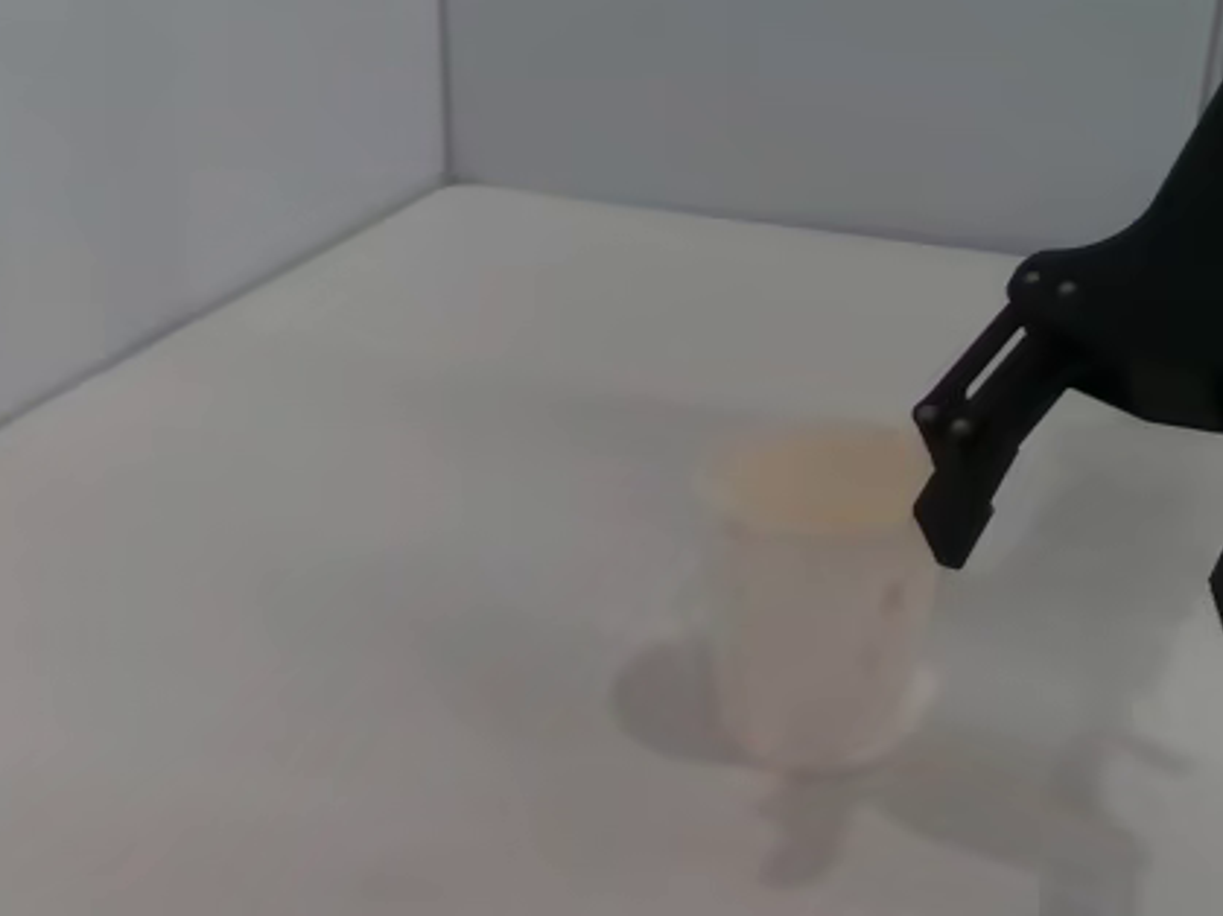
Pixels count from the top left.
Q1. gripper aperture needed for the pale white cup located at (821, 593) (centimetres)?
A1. 5.9

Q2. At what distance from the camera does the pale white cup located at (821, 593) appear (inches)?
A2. 17.9

